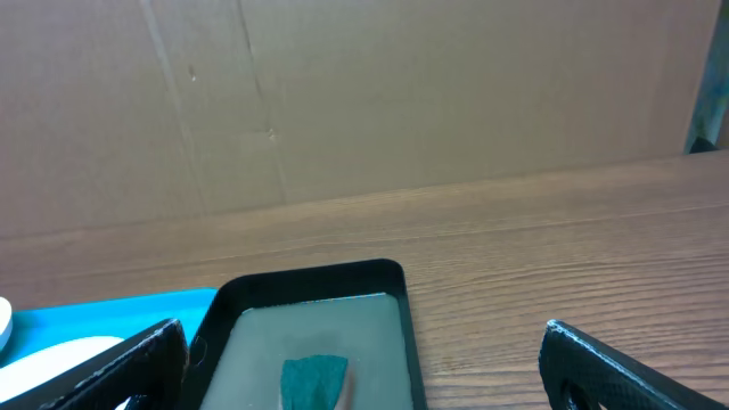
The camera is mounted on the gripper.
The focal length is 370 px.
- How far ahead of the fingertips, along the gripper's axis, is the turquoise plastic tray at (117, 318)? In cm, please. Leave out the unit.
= 25
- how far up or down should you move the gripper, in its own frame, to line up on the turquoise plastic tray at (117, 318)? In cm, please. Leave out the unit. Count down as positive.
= 22
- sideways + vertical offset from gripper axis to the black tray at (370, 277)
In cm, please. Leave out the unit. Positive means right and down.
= 1, 15
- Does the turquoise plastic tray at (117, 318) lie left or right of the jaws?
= left
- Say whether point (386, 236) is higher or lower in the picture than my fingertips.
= higher
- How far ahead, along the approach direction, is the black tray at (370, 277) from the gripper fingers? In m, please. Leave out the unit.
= 0.24
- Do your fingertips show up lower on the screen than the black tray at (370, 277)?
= yes
